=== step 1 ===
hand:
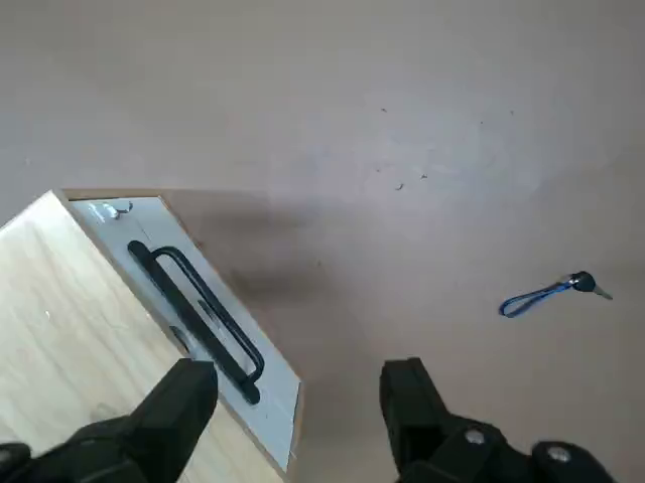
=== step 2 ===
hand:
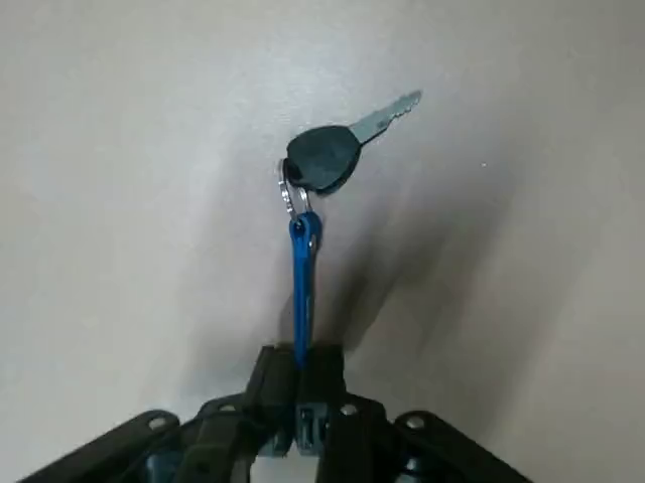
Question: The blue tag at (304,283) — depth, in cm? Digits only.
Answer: 16.2

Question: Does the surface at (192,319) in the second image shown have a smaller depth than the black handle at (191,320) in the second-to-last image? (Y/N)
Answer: Y.

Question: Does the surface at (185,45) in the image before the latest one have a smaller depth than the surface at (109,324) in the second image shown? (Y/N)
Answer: N.

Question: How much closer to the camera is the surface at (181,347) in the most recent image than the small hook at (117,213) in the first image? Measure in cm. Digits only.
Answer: 20.9

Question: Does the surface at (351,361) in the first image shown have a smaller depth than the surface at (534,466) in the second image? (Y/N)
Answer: N.

